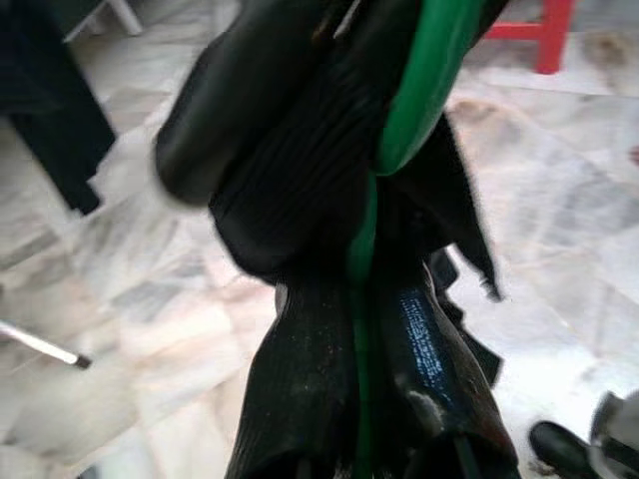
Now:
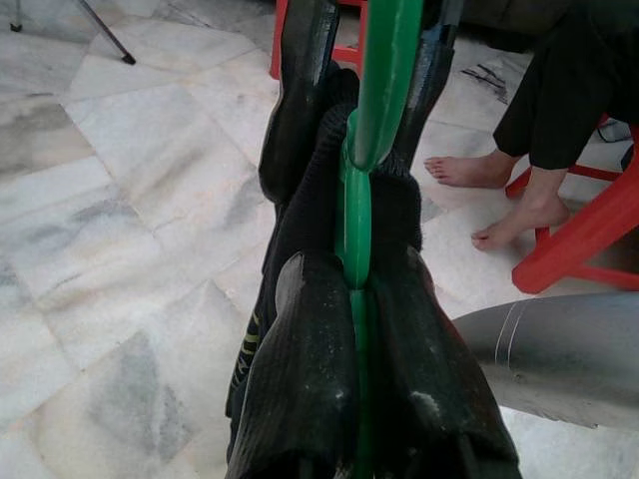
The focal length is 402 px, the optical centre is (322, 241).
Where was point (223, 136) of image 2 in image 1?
hidden
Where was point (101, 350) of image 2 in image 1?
hidden
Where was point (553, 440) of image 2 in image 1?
out of view
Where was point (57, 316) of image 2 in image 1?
[233, 306]
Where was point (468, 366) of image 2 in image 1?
on the gripper
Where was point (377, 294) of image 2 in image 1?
on the gripper
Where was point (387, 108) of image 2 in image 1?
on the gripper
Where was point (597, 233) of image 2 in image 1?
out of view
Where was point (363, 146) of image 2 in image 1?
on the gripper
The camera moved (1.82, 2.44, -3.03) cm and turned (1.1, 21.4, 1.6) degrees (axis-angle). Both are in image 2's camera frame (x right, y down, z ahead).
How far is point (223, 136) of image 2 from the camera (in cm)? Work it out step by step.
Match in image 1: hidden, so can't triangulate
Depth ~ 111.8 cm
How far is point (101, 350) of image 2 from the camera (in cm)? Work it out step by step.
Match in image 1: hidden, so can't triangulate
Depth ~ 80.0 cm
